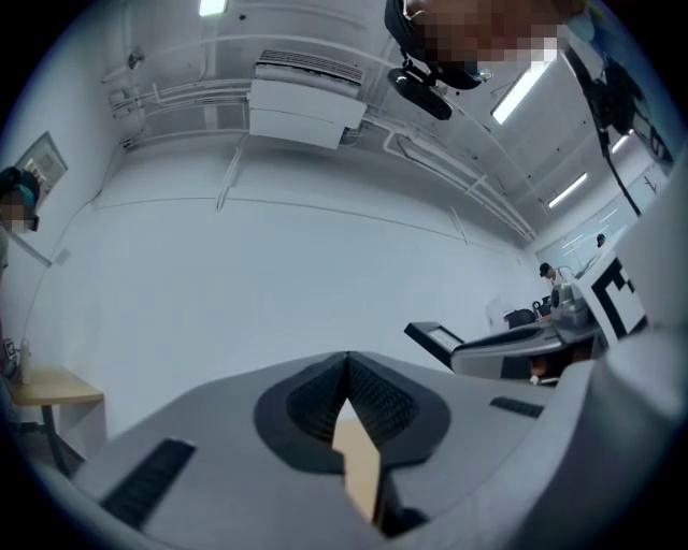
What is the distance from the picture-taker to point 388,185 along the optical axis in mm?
1560

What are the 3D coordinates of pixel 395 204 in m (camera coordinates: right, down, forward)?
(0.468, -0.648, 1.421)

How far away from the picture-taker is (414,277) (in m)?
1.080

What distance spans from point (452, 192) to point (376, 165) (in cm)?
149.2

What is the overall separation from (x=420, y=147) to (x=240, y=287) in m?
1.766

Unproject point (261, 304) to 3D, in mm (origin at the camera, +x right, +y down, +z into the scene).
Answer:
(-388, 145, 700)

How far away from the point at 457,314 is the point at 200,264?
5.504ft

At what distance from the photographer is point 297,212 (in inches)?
39.54

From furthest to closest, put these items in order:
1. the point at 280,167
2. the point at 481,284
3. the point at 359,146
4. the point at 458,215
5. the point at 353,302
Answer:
the point at 458,215, the point at 359,146, the point at 481,284, the point at 280,167, the point at 353,302

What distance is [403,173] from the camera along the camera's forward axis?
1.853 meters

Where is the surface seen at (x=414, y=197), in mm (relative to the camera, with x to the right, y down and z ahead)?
(774, -856, 1637)

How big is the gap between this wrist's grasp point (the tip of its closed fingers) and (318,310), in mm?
691

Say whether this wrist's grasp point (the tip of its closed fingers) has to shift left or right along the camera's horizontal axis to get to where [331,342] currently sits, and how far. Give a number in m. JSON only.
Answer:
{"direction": "left", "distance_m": 0.071}

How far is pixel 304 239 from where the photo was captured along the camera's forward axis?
3.055 feet

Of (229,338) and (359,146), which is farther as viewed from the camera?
(359,146)

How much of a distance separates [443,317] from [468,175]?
1629mm

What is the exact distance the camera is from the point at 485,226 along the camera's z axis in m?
2.218

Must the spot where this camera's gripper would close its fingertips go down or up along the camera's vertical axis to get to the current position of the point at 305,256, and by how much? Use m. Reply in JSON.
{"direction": "up", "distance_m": 0.150}

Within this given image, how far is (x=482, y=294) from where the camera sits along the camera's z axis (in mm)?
1309

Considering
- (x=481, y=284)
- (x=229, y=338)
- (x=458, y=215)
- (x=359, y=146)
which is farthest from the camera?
(x=458, y=215)

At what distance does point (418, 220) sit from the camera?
4.701 feet

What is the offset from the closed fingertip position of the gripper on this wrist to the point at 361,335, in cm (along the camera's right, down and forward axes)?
(7.6, 26.1, 67.5)

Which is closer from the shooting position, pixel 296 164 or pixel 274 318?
pixel 274 318

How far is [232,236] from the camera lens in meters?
0.787

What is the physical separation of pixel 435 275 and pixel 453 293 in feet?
0.696

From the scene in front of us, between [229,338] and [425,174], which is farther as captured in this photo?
[425,174]

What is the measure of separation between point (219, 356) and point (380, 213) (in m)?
1.385
